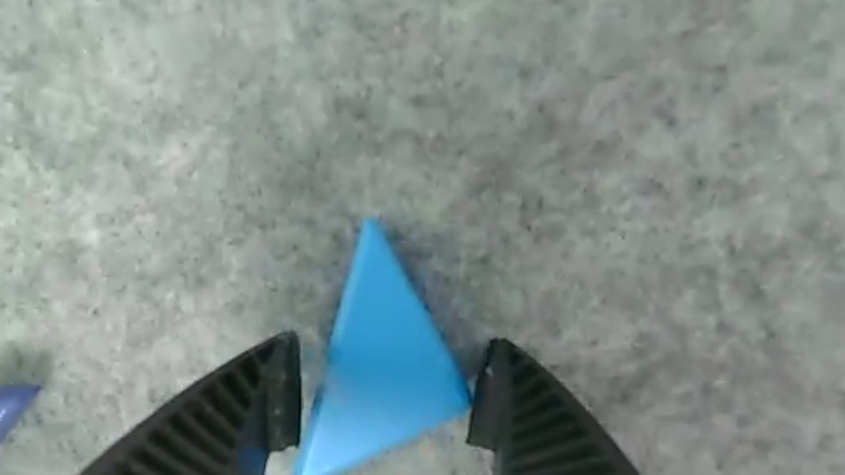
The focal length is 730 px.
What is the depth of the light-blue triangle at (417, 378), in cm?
11.4
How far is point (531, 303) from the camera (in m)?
0.119
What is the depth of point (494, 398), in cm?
10.6
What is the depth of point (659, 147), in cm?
11.3
